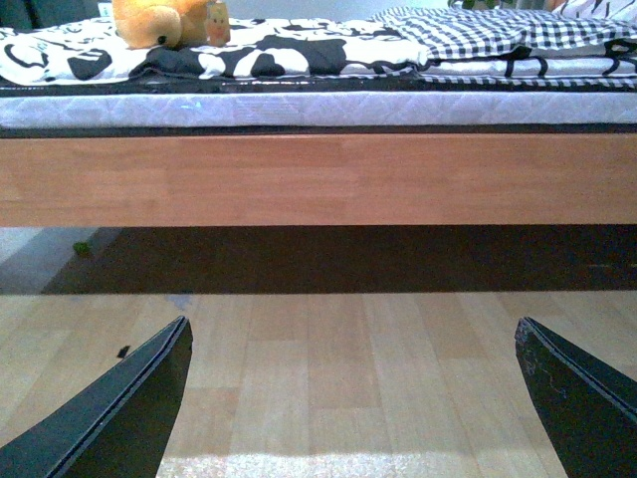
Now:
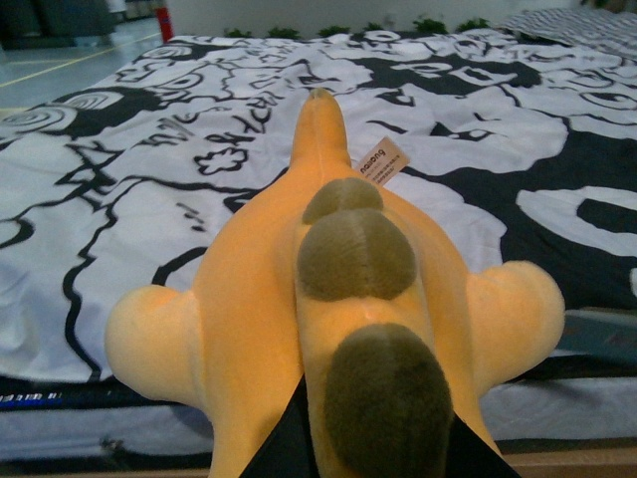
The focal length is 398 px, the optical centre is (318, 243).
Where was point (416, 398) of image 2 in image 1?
on the gripper
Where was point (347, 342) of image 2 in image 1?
moved
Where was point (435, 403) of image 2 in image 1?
on the gripper
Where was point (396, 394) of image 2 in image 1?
on the gripper
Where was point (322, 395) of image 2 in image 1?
on the gripper
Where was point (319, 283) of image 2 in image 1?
moved
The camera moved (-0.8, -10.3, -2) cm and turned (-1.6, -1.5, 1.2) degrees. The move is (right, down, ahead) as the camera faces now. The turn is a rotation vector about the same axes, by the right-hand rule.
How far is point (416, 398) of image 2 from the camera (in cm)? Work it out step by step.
Same point in image 1: it moves with the camera, so can't triangulate
Estimated depth ≈ 5.9 cm
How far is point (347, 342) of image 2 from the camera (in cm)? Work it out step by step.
Same point in image 1: it moved, so can't triangulate
Estimated depth ≈ 6.6 cm
